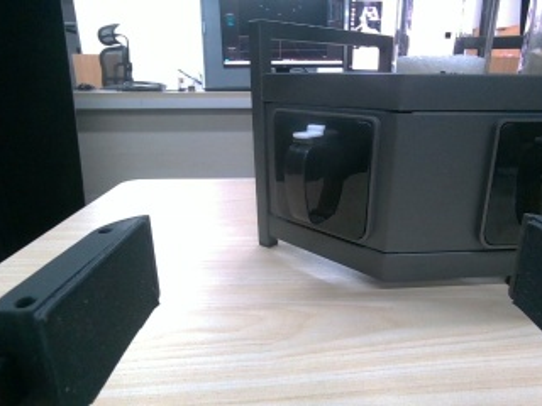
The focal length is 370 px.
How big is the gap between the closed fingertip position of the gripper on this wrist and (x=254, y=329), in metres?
0.08

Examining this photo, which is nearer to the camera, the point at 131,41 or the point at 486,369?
the point at 486,369

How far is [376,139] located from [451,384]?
0.355 ft

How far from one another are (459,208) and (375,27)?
1.85m

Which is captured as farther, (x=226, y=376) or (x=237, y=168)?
(x=237, y=168)

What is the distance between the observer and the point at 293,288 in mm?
207

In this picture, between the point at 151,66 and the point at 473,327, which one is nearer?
the point at 473,327

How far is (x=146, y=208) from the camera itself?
0.36 m

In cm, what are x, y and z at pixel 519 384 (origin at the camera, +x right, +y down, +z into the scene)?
(9.3, 6.8, 13.0)

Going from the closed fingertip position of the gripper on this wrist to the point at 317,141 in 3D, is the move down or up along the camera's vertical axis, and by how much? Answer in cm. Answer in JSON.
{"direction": "up", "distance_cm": 3.9}

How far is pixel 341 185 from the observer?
195 millimetres

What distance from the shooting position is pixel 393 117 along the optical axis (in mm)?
167

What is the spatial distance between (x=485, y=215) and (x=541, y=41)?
114 millimetres

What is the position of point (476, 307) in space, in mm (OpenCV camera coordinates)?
(106, 54, 182)

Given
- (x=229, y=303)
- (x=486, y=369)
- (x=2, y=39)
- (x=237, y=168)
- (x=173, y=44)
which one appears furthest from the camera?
(x=173, y=44)

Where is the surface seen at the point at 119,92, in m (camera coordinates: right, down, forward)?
(-0.611, -0.450, 1.533)

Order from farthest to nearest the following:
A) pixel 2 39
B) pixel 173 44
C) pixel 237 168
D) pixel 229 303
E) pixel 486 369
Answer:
pixel 173 44
pixel 237 168
pixel 2 39
pixel 229 303
pixel 486 369

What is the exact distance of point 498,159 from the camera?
17.2 cm

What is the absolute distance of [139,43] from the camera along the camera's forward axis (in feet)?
9.25

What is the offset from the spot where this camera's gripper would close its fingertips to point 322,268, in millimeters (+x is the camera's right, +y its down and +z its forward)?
(16, 34, 120)

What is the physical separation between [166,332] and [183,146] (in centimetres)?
149.2

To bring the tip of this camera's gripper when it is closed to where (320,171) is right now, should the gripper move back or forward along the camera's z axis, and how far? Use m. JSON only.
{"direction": "forward", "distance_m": 0.078}

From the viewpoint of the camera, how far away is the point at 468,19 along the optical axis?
9.41 inches

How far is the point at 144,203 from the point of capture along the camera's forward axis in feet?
1.23

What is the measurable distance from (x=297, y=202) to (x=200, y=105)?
1.44m

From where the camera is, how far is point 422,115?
16.6cm

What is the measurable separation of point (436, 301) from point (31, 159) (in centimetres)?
139.4
